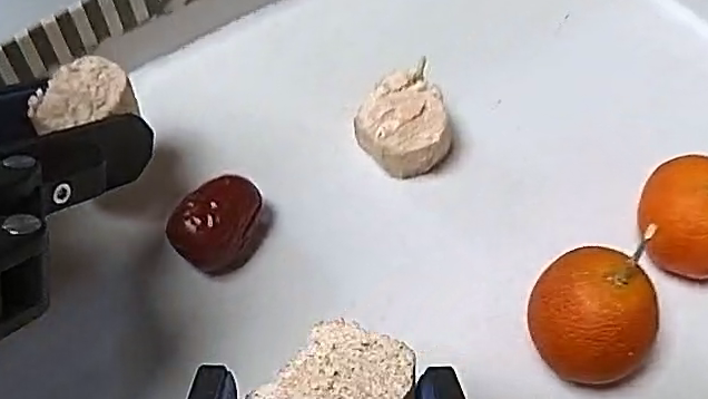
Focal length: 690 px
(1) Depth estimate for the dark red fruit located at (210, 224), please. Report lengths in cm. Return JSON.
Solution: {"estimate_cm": 17.9}
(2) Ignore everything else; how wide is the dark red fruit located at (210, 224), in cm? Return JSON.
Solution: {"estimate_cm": 2.7}
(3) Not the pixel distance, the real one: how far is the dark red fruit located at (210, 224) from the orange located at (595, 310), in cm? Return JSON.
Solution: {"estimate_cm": 9.8}
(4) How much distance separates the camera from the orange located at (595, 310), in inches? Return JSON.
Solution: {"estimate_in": 5.4}
